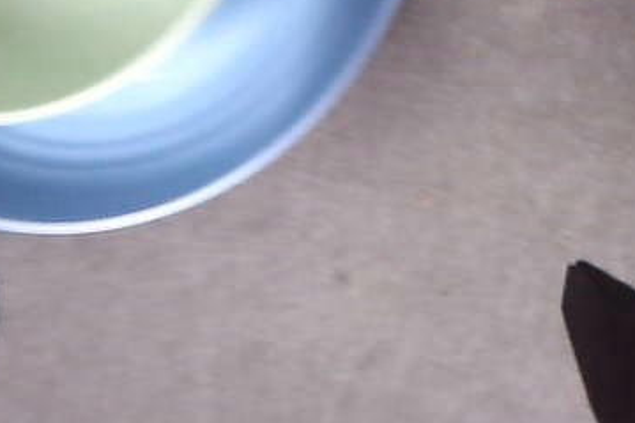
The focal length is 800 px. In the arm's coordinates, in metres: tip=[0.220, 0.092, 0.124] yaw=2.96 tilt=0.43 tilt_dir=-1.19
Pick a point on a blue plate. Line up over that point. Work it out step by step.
Blue plate: at (282, 48)
Spot straight below the gripper: (368, 198)
Gap right in the image ≈ -0.023 m
Gap up in the image ≈ 0.043 m
Image right, in the arm's axes = (cos(yaw), sin(yaw)) = (cos(2.96), sin(2.96)) = (-0.984, 0.181)
Image up, in the arm's axes = (-sin(yaw), cos(yaw)) = (-0.181, -0.984)
Move = gap right × image right + gap up × image up = -0.023 × (-0.984, 0.181) + 0.043 × (-0.181, -0.984) = (0.015, -0.046) m
New position = tip + move = (0.220, 0.092) + (0.015, -0.046) = (0.235, 0.046) m
Distance to move = √(0.015² + (-0.046)²) = 0.048 m
Lined up to begin with (within 0.02 m)? 0.048 ≥ 0.02, so no
